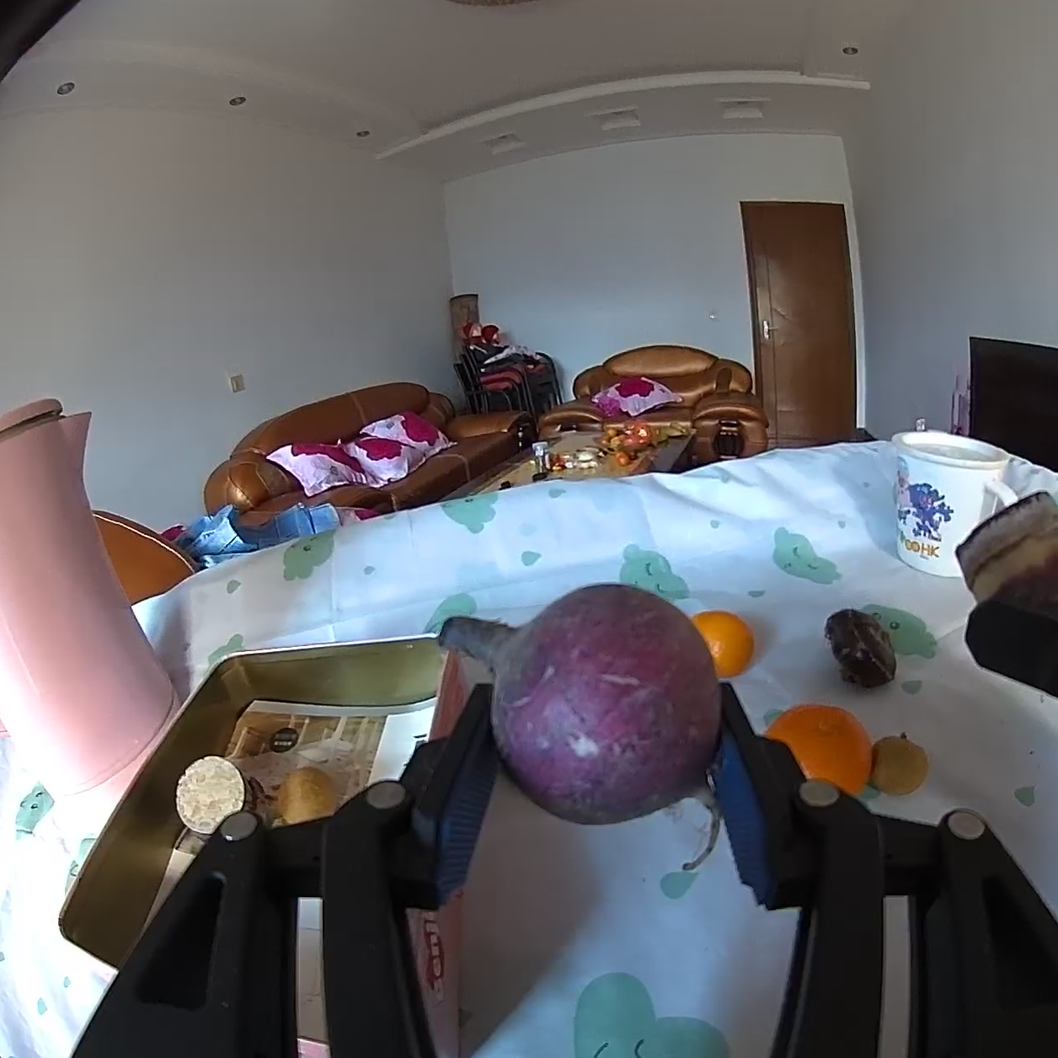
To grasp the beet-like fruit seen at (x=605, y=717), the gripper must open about 4.3cm.
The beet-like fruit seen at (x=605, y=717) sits 8.2cm from the camera.
